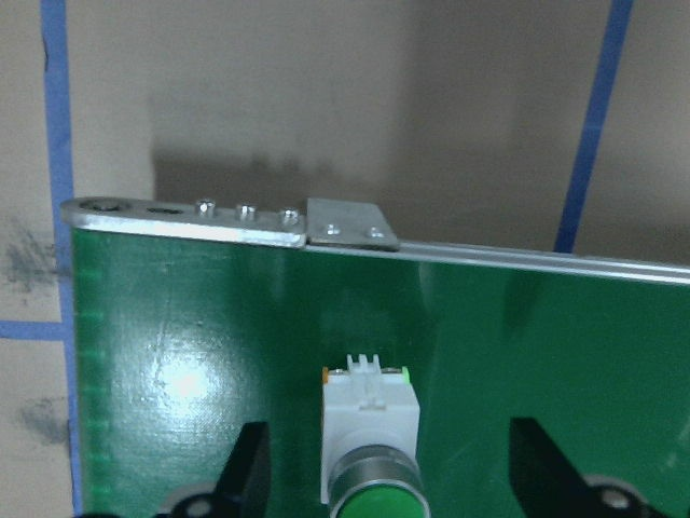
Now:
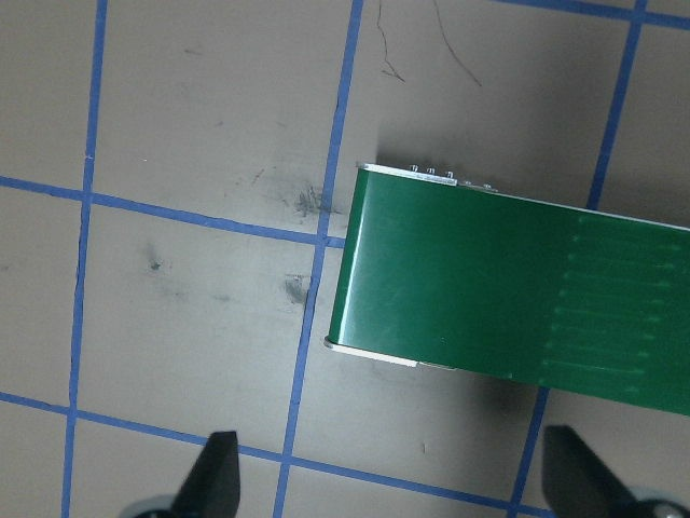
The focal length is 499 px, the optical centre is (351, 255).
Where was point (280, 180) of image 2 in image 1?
out of view
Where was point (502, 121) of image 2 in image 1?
[402, 71]
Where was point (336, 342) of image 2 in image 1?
out of view
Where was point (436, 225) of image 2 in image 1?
[270, 333]
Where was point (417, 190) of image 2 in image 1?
[215, 264]
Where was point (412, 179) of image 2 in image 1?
[198, 240]
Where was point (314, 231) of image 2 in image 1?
[53, 316]
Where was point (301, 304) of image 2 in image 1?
[60, 445]
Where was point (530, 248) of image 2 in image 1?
[477, 359]
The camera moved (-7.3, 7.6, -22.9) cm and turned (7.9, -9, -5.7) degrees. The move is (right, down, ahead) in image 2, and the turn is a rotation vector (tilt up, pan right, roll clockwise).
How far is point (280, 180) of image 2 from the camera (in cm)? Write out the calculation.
In image 1: out of view, so can't triangulate
Depth by eye ~ 48.2 cm
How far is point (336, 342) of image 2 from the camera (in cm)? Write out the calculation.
In image 1: out of view, so can't triangulate
Depth by eye ~ 42.9 cm
